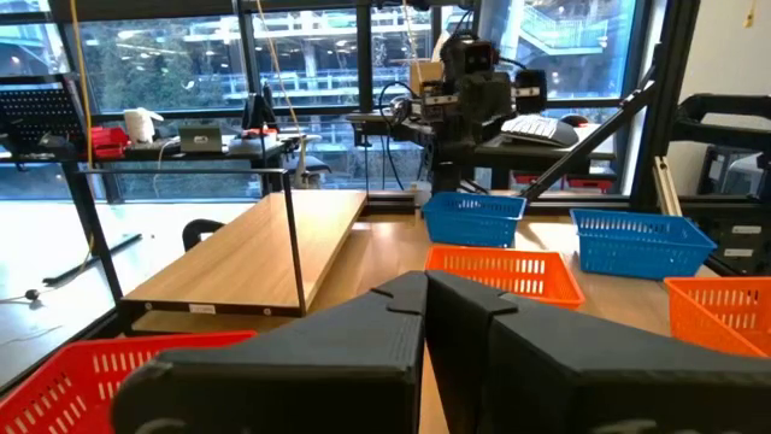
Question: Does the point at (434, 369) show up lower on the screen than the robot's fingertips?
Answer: yes

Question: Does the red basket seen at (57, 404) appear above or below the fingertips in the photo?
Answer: below

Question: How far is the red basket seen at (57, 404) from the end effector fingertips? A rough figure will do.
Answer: 37 centimetres

